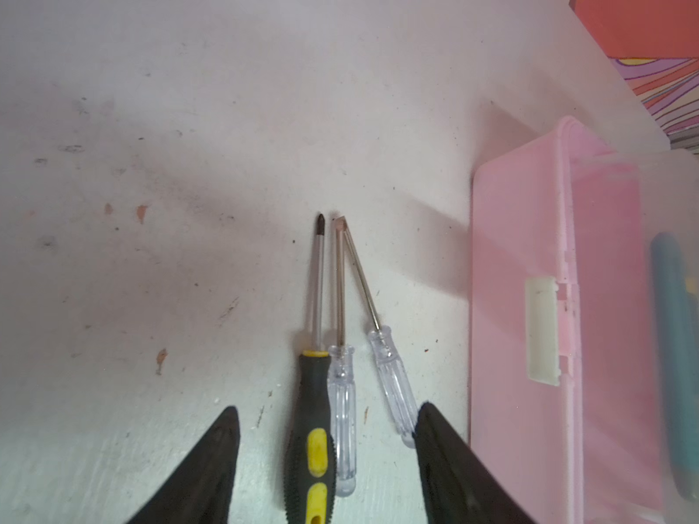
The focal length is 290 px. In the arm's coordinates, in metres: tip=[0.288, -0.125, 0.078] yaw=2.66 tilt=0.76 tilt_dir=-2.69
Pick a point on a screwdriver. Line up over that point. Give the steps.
Screwdriver: pixel (310, 457)
Spot straight below the gripper: (257, 376)
Error right in the picture ≈ 0.021 m
Error up in the picture ≈ -0.033 m
Picture right, in the arm's axes = (cos(yaw), sin(yaw)) = (cos(2.66), sin(2.66)) = (-0.886, 0.463)
Picture up, in the arm's axes = (-sin(yaw), cos(yaw)) = (-0.463, -0.886)
Move = error right × picture right + error up × picture up = 0.021 × (-0.886, 0.463) + (-0.033) × (-0.463, -0.886) = (-0.003, 0.039) m
New position = tip + move = (0.288, -0.125) + (-0.003, 0.039) = (0.285, -0.086) m
Distance to move = √((-0.003)² + 0.039²) = 0.039 m
Lined up to begin with (within 0.02 m)? 0.039 ≥ 0.02, so no
